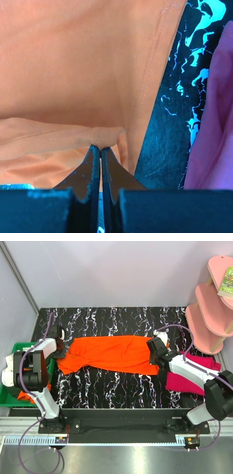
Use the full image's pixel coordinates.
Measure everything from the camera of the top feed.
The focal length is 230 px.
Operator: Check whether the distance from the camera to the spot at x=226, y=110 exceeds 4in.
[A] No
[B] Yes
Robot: [B] Yes
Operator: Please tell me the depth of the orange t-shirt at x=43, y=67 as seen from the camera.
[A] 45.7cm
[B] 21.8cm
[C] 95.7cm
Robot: [B] 21.8cm
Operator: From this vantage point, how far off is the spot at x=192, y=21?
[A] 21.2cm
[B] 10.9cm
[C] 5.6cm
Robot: [A] 21.2cm
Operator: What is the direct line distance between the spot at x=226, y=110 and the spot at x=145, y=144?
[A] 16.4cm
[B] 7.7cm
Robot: [B] 7.7cm
